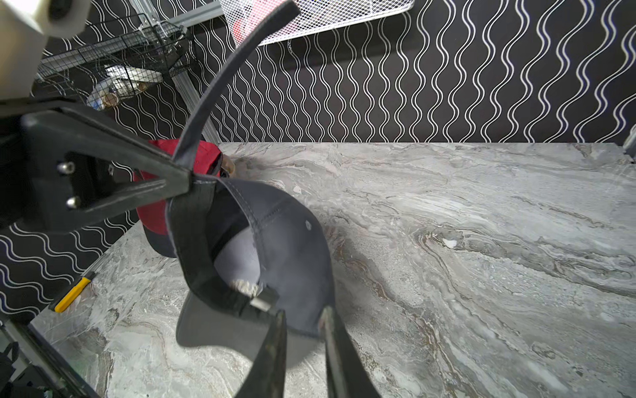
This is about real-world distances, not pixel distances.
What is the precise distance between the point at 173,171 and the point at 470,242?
0.46 metres

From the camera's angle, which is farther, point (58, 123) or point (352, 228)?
point (352, 228)

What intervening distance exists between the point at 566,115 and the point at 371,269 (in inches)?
21.55

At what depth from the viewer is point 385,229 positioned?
0.45m

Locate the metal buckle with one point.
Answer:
[261, 302]

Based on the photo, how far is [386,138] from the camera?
2.215ft

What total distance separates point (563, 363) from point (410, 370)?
0.567ft

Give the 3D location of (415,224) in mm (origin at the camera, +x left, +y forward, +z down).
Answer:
(-212, 441, 55)

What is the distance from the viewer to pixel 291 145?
2.563ft

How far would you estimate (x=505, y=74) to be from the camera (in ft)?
1.61

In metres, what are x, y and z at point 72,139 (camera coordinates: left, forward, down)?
(0.136, 0.127, -0.030)

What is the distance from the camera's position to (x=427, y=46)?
517mm

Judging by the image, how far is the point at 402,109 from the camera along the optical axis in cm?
61.2

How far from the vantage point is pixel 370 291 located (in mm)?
369

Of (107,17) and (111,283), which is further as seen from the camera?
(107,17)

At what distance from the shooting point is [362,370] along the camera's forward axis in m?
0.06

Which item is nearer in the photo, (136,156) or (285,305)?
(285,305)

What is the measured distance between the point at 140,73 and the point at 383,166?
2.209 ft
